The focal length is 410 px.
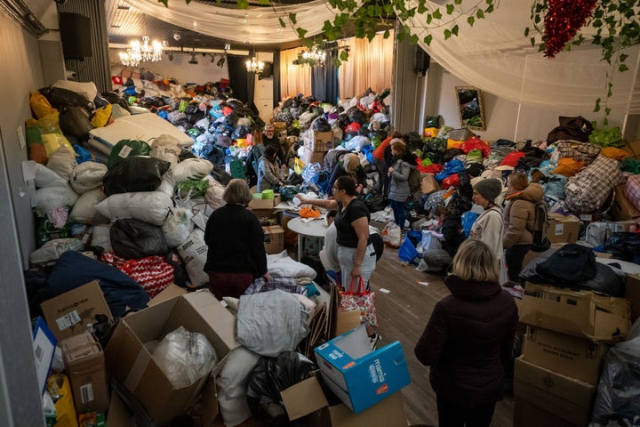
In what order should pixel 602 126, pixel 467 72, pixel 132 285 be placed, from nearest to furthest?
pixel 132 285 → pixel 467 72 → pixel 602 126

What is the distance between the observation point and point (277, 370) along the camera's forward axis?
1.99 metres

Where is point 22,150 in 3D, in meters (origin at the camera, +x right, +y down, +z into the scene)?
(-2.35, -0.50, 3.25)

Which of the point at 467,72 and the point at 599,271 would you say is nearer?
the point at 599,271

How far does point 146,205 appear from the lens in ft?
10.9

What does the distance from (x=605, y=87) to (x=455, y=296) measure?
254cm

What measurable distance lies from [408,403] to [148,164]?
274cm

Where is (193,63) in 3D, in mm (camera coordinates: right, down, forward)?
(-4245, -5020, 13750)

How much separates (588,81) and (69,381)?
12.7 ft

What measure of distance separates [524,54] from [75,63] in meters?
5.30

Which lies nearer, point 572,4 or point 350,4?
point 350,4

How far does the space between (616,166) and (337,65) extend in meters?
3.62

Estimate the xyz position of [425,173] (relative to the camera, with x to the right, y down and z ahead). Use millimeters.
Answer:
(1656, -636, 6449)

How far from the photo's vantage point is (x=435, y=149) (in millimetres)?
6758

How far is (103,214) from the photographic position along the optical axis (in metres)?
3.41

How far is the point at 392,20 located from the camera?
24.1 feet

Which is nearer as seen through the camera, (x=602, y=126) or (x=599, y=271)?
(x=599, y=271)

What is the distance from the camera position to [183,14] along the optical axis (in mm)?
4180

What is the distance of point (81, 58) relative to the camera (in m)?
4.82

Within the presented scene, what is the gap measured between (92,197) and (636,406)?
394 centimetres

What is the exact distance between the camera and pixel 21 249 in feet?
9.20

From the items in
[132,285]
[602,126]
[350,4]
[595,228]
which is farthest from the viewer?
[602,126]

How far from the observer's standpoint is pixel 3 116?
2658 mm
